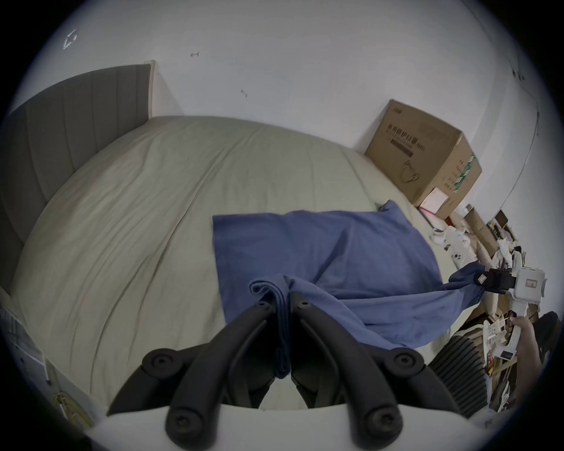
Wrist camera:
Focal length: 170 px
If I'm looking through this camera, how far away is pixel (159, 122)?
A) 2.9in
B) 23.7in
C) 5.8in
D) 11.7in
B) 23.7in
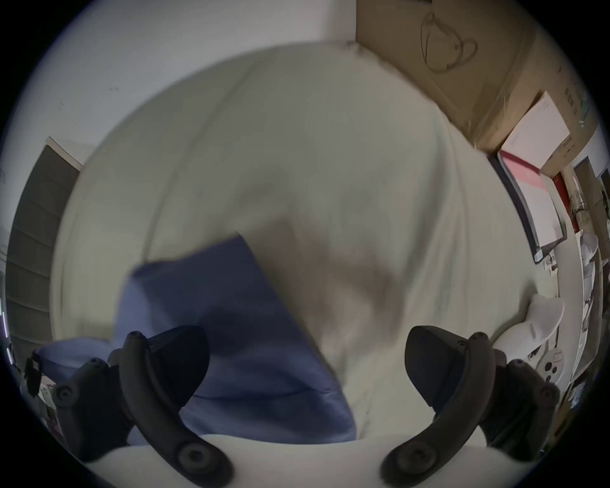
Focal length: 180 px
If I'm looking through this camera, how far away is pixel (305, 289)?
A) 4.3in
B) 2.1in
A) 4.3in
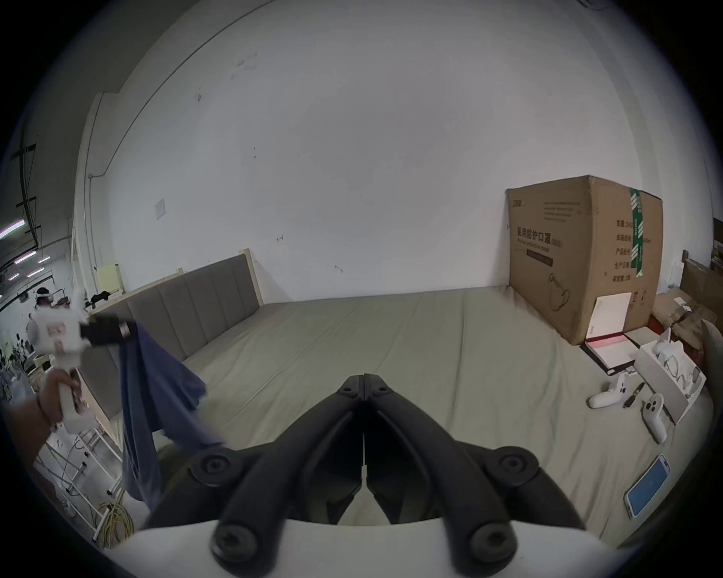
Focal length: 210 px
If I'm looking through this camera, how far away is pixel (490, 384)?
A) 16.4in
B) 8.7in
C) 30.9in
A) 16.4in
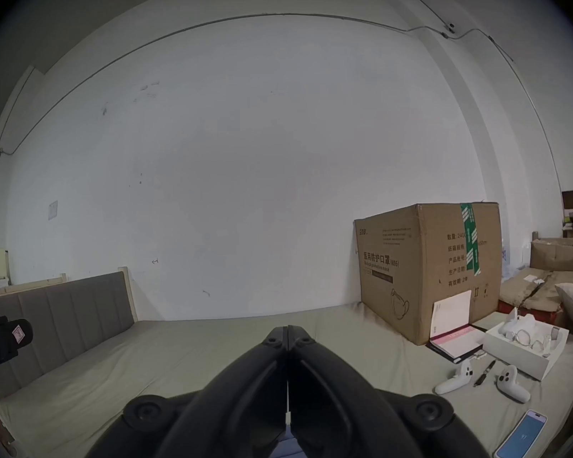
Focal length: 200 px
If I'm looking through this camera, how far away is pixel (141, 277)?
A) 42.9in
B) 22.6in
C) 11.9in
A) 42.9in
